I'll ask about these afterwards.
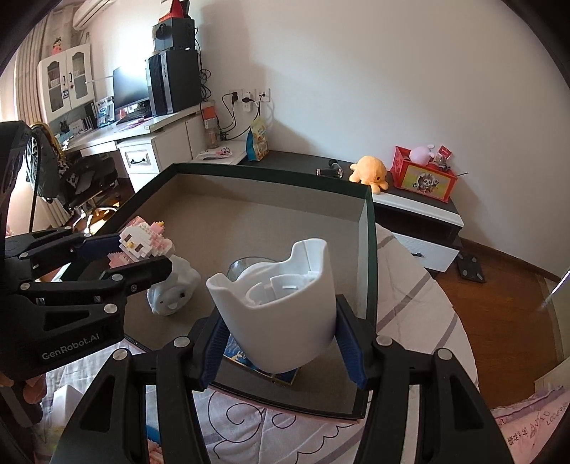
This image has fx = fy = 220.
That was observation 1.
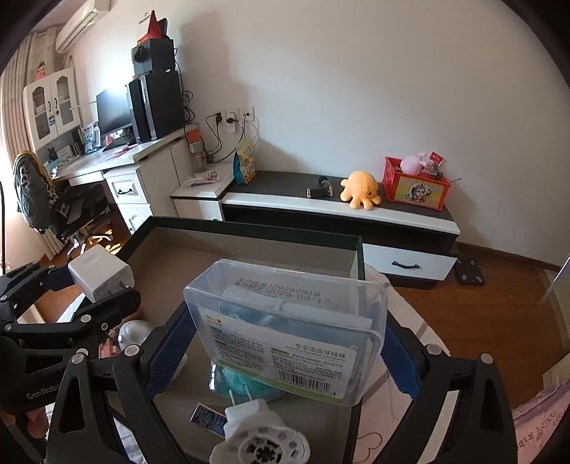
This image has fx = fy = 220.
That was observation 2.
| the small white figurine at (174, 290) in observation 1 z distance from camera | 16.5 centimeters |
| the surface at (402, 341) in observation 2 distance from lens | 7.4 centimeters |
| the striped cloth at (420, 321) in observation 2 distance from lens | 19.7 centimeters |
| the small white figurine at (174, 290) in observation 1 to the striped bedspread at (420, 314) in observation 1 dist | 22.8 centimeters |
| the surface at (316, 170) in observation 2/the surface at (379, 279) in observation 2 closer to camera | The surface at (379, 279) in observation 2 |
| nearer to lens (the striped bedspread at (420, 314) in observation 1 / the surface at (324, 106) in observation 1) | The striped bedspread at (420, 314) in observation 1 |
